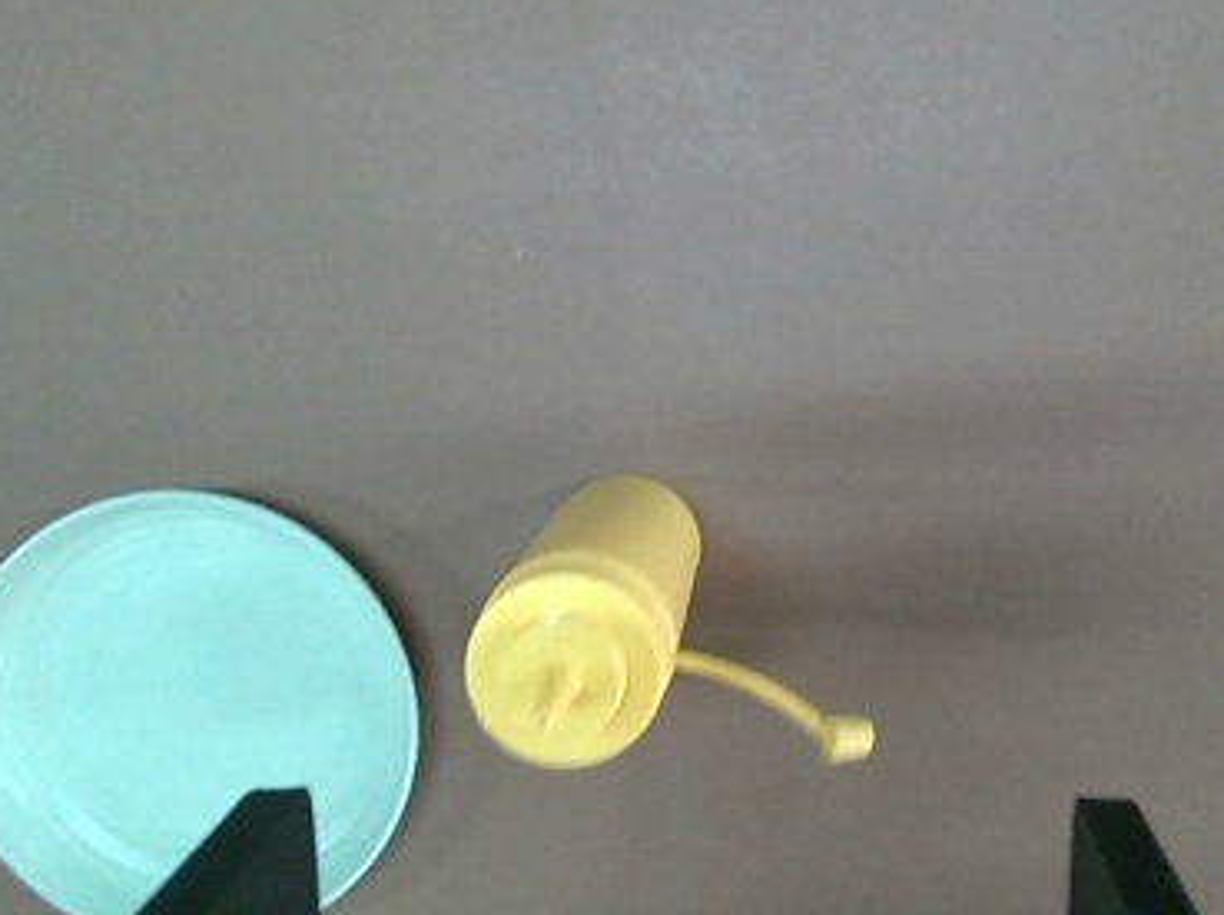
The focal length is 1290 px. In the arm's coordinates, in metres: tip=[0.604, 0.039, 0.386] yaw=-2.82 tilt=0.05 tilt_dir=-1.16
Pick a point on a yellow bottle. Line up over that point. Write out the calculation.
Yellow bottle: at (572, 654)
Spot straight below the gripper: (761, 446)
Gap right in the picture ~ -0.055 m
Gap up in the picture ~ -0.042 m
Picture right, in the arm's axes = (cos(yaw), sin(yaw)) = (cos(-2.82), sin(-2.82)) = (-0.949, -0.316)
Picture up, in the arm's axes = (-sin(yaw), cos(yaw)) = (0.316, -0.949)
Move = gap right * picture right + gap up * picture up = -0.055 * (-0.949, -0.316) + (-0.042) * (0.316, -0.949) = (0.039, 0.057) m
Target = tip + move = (0.604, 0.039) + (0.039, 0.057) = (0.643, 0.096) m
Distance to move = sqrt(0.039**2 + 0.057**2) = 0.069 m
Lined up before the move (within 0.02 m)? 0.069 >= 0.02, so no
